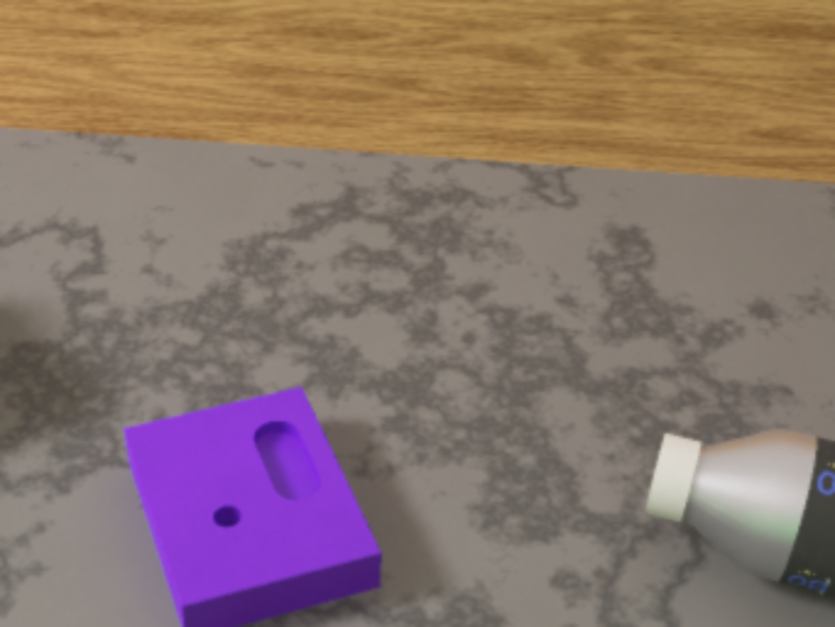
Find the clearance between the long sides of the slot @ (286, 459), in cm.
about 2 cm
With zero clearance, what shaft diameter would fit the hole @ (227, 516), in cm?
about 1 cm
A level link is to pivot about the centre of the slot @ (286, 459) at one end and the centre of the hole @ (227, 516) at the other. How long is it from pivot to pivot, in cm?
about 4 cm
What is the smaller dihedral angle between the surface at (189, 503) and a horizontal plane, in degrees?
about 0 degrees
